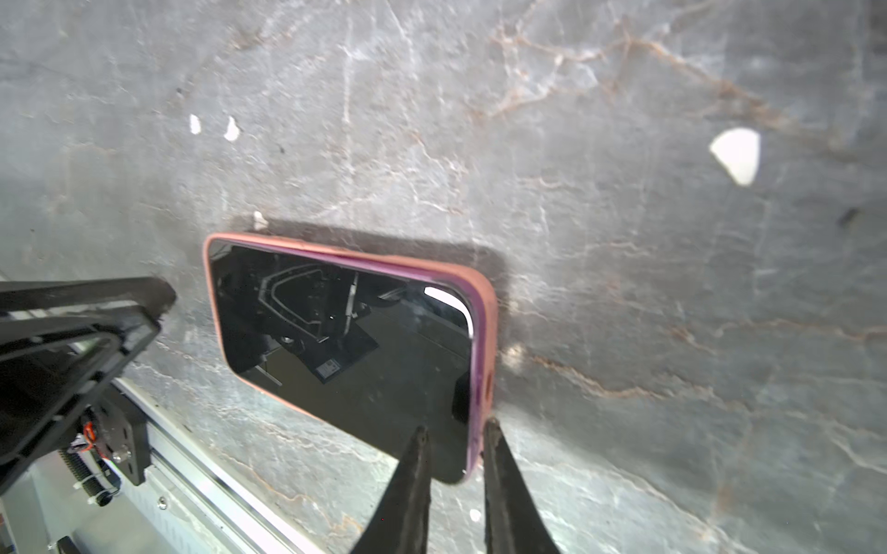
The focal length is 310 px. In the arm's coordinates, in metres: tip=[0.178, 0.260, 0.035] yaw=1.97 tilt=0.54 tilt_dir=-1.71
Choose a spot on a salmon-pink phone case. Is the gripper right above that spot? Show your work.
Salmon-pink phone case: at (460, 278)
Going straight down, the gripper lands at: (464, 425)
Gap right in the image: about -0.004 m
Gap up in the image: about 0.045 m
Image right, in the arm's axes = (cos(yaw), sin(yaw)) = (cos(1.97), sin(1.97)) = (-0.389, 0.921)
Image up, in the arm's axes = (-sin(yaw), cos(yaw)) = (-0.921, -0.389)
Move = gap right * image right + gap up * image up = -0.004 * (-0.389, 0.921) + 0.045 * (-0.921, -0.389) = (-0.040, -0.021) m
Goal = tip + move = (0.178, 0.260) + (-0.040, -0.021) = (0.138, 0.239) m
Distance to move = sqrt((-0.040)^2 + (-0.021)^2) = 0.045 m
Lined up (within 0.02 m)? 0.045 >= 0.02, so no
